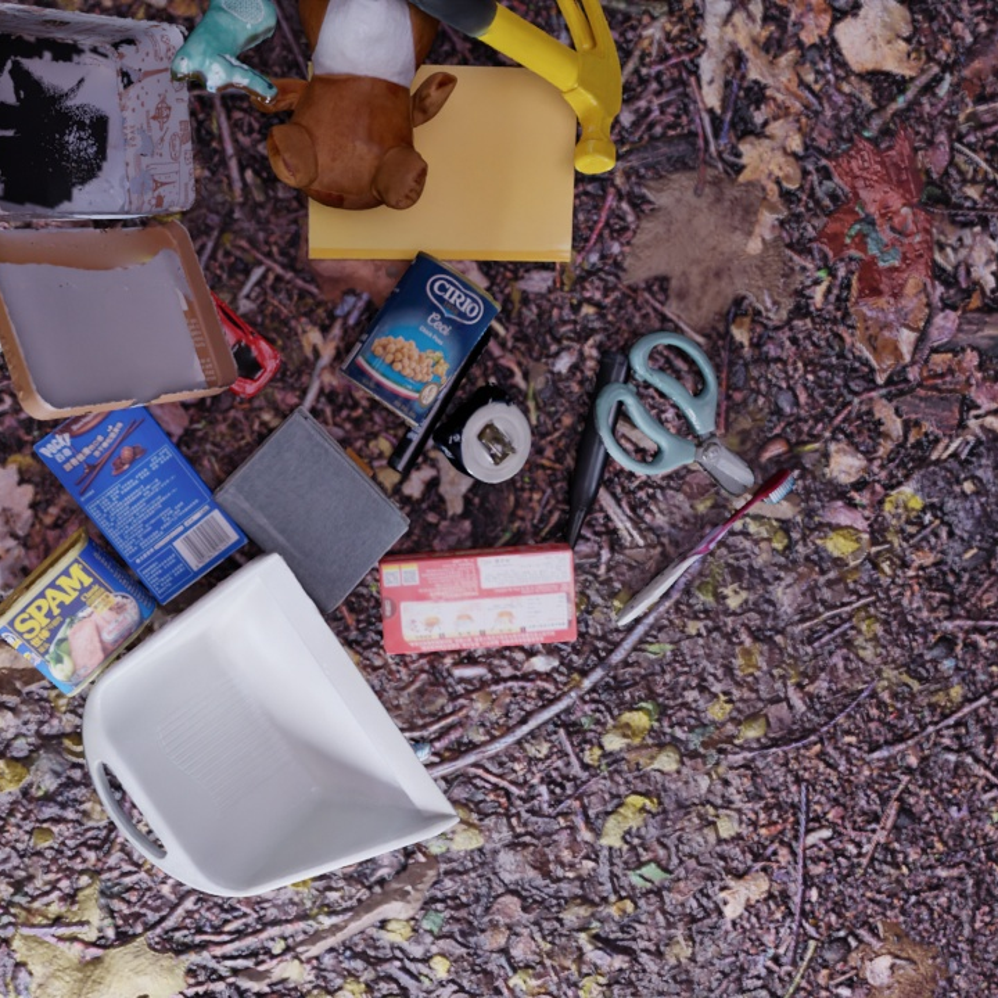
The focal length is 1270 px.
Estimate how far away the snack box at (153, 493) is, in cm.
96.9
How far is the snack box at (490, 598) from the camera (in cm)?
100.5
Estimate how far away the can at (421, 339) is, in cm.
95.1
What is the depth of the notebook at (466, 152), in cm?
96.3
